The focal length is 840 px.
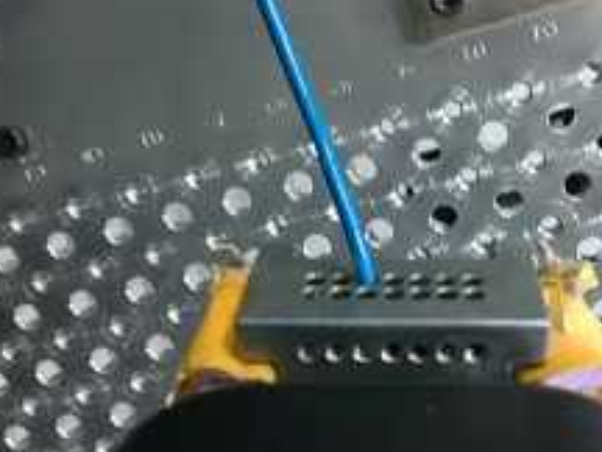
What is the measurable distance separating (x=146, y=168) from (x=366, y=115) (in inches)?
3.02

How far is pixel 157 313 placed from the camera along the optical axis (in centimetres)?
29.9

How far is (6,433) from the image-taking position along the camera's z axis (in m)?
0.32

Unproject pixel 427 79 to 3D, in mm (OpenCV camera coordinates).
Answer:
(39, -46, 261)

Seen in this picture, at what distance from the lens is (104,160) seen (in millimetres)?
291

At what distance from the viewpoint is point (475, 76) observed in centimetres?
25.7

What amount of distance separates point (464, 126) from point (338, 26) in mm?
50

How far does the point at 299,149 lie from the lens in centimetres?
27.5

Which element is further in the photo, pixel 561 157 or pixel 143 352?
pixel 143 352

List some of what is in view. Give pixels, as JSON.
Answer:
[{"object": "connector", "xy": [388, 316]}]

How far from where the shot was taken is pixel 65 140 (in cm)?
29.3

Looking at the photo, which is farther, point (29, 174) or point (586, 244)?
point (29, 174)

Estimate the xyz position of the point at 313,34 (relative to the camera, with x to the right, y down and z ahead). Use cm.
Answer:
(0.4, -6.0, 26.6)

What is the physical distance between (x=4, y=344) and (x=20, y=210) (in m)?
0.05

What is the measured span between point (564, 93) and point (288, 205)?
95 millimetres

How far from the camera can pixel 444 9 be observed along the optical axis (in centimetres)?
25.0

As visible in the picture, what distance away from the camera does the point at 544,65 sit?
25.1cm

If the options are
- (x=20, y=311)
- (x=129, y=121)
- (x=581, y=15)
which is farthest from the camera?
(x=20, y=311)
